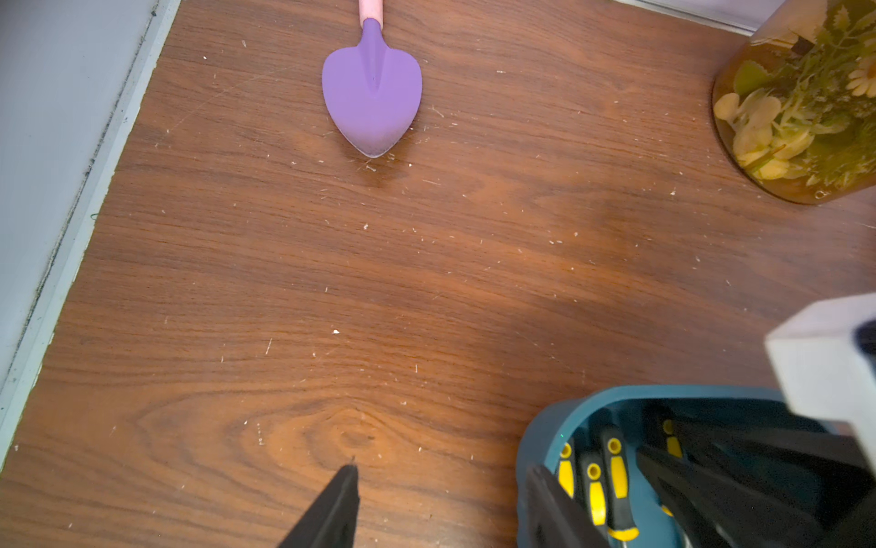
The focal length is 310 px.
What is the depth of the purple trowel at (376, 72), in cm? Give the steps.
True size ≈ 7.7 cm
Edge pixels: (325, 102), (410, 54)
Size in pixels = √((410 - 325)² + (102 - 54)²) = 98 px
Distance from the camera = focal length · true size / size in pixels = 310 · 7.7 / 98 = 24.4 cm
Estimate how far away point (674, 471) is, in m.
0.153
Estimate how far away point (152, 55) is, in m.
0.229
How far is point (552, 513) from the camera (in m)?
0.073
